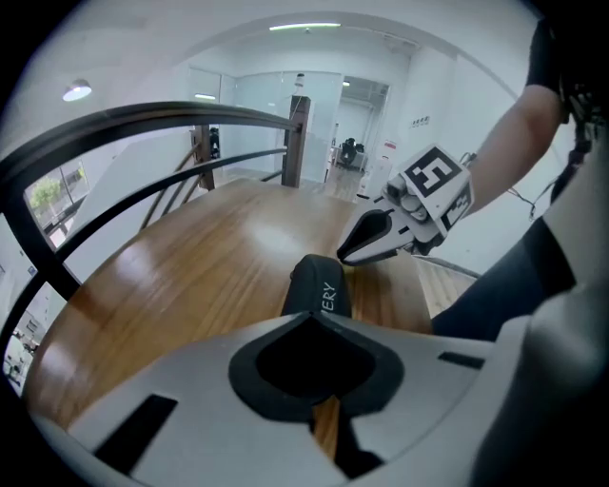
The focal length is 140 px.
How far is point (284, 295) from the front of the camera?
18.1 cm

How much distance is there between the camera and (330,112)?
2.352m

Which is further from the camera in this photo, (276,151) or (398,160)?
(398,160)

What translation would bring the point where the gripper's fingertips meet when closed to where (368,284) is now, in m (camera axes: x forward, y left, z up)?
(0.101, -0.089, -0.014)

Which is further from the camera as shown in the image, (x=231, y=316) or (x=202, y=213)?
(x=202, y=213)

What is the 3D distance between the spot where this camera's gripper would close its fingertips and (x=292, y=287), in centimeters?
4.0

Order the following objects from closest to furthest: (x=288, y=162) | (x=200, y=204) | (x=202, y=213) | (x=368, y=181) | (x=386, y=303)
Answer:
(x=386, y=303) < (x=202, y=213) < (x=200, y=204) < (x=288, y=162) < (x=368, y=181)

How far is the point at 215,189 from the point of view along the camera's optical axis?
16.53 inches

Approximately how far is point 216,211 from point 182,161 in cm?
190.8

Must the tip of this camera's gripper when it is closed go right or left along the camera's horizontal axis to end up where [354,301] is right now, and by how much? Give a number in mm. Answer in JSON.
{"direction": "right", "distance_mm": 58}

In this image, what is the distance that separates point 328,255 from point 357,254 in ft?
0.236

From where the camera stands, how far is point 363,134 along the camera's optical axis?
430.9cm

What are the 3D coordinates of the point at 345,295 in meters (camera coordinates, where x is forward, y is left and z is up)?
(0.138, -0.040, -0.054)

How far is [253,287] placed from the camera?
18.2 cm

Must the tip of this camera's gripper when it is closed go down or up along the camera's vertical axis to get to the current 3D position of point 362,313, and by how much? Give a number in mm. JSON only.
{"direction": "down", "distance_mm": 41}

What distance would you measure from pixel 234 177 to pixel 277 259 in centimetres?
354.8

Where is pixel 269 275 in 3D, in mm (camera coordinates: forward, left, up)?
(202, 54, -49)

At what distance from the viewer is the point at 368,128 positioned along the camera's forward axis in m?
4.127

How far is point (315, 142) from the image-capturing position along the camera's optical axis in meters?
2.821

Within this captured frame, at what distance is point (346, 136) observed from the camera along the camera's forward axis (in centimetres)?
449.7

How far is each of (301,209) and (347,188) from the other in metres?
3.292

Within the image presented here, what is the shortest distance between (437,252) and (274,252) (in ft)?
6.247

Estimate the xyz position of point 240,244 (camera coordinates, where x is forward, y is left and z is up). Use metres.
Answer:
(0.241, 0.118, -0.006)

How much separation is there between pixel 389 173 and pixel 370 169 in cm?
40.3

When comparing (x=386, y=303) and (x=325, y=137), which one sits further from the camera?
(x=325, y=137)

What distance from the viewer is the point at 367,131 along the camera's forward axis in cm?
419.1

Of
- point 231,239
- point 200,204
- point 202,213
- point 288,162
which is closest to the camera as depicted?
point 231,239
